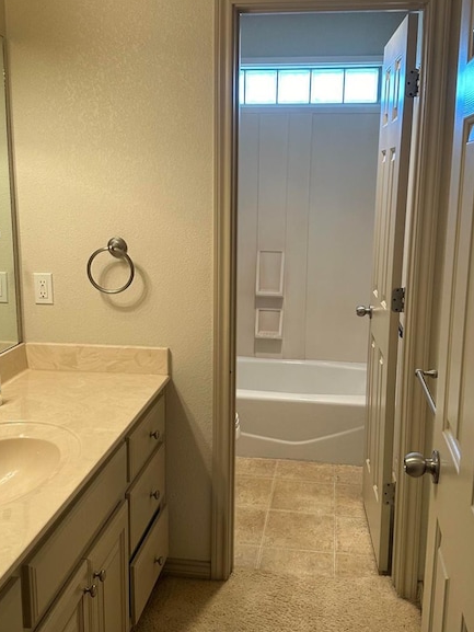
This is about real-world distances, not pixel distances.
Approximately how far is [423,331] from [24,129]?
1608 millimetres

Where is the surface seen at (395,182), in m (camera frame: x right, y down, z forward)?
(0.60, -0.50, 2.26)

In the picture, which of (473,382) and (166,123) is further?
(166,123)

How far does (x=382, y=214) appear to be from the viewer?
2.59 metres

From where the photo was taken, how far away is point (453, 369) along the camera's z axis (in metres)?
1.17

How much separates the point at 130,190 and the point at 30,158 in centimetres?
39

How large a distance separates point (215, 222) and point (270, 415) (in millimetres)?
1673

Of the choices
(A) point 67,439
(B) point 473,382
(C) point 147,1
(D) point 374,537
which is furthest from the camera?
(D) point 374,537

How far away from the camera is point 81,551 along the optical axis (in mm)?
1538

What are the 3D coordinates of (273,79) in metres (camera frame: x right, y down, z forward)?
(0.23, -1.53, 3.87)

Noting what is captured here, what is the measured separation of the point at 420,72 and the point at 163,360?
4.48 feet

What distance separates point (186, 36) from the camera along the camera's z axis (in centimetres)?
205

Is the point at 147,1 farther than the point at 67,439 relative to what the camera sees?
Yes

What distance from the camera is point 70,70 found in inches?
84.0

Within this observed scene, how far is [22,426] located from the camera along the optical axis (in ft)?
5.84

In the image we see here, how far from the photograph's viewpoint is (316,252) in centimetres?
400

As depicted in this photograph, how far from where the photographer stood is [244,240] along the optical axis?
4050 mm

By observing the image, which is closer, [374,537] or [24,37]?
[24,37]

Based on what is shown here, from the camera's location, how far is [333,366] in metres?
4.07

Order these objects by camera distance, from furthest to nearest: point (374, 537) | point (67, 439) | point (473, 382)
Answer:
point (374, 537), point (67, 439), point (473, 382)

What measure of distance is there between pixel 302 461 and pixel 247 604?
4.22 ft

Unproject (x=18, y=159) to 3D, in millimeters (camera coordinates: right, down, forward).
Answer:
(-805, -577, 2231)

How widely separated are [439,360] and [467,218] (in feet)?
1.13
